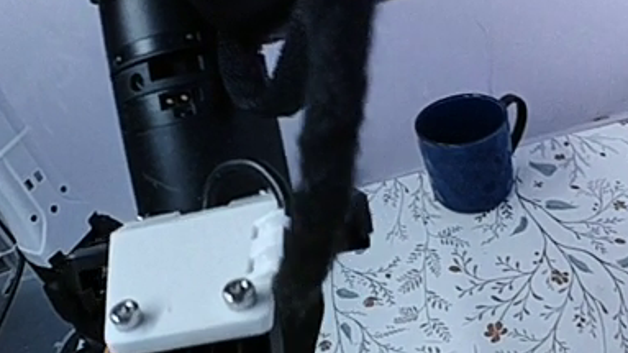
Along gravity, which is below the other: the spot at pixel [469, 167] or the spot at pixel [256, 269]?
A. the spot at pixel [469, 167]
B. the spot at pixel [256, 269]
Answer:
A. the spot at pixel [469, 167]
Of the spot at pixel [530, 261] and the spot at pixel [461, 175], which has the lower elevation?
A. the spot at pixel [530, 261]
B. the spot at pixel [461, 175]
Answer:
A. the spot at pixel [530, 261]
